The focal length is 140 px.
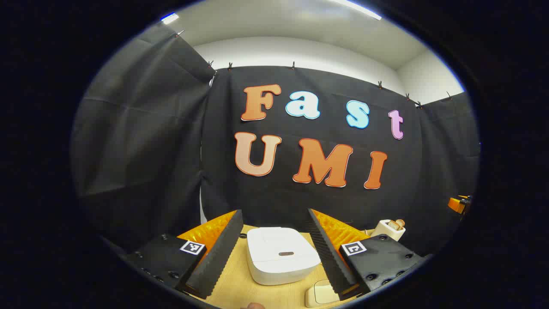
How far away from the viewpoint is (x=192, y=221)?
814 mm

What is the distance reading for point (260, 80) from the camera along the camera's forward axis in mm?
897

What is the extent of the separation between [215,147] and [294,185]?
0.637m

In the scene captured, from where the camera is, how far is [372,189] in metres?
0.776

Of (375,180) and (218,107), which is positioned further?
(218,107)

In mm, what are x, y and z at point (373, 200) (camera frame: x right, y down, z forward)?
(731, 369, 768)

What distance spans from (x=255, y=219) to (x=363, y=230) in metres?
0.854

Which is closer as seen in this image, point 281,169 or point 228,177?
point 281,169

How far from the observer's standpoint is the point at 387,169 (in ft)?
2.491

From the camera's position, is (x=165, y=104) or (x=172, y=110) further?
(x=172, y=110)

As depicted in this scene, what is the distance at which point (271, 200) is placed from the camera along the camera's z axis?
2.843 feet

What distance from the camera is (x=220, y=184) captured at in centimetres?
95.1

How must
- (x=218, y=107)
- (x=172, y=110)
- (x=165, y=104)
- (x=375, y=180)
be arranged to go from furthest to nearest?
(x=218, y=107) → (x=375, y=180) → (x=172, y=110) → (x=165, y=104)

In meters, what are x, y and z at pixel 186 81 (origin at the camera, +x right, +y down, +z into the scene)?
(-0.593, -0.573, 0.645)

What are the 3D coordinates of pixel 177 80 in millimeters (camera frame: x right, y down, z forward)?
(-605, -536, 567)

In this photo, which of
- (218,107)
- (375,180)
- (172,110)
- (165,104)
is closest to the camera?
(165,104)

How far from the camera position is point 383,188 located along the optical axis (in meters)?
0.759

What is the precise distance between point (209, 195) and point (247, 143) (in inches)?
21.50

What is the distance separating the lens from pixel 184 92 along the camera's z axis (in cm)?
66.5

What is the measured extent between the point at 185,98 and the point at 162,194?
70.2cm

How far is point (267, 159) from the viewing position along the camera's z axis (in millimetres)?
873

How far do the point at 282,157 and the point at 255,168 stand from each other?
0.200 metres

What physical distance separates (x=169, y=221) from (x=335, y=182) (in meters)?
1.121
